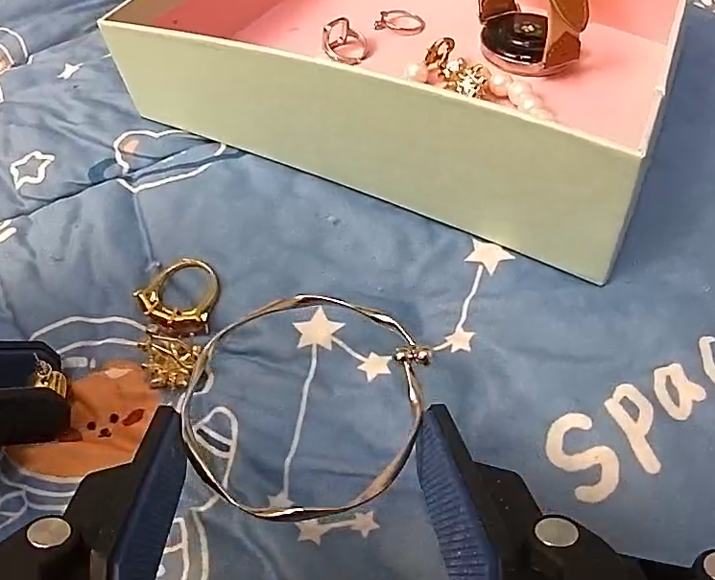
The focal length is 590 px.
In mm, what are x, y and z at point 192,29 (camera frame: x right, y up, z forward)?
(-72, 117, 238)

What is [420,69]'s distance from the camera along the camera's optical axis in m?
0.218

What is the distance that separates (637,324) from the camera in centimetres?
14.8

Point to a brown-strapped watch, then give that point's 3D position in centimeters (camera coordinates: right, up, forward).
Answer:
[522,3], at (8.1, 13.4, 25.0)

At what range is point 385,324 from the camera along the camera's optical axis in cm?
16.0

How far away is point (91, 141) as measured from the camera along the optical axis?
223mm

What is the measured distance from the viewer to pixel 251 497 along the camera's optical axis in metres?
0.133

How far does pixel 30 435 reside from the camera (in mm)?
136

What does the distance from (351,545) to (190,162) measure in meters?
0.148

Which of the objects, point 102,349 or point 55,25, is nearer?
point 102,349

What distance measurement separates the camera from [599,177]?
13.1cm

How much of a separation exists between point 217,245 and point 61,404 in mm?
70

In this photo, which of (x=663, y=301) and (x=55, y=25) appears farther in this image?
(x=55, y=25)

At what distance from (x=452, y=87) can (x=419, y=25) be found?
5.5 cm

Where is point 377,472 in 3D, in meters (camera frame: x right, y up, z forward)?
(0.005, -0.043, 0.136)

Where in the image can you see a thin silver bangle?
[301,406]

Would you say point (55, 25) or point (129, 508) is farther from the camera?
point (55, 25)

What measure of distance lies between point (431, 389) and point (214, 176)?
10.9cm

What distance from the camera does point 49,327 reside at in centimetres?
16.9
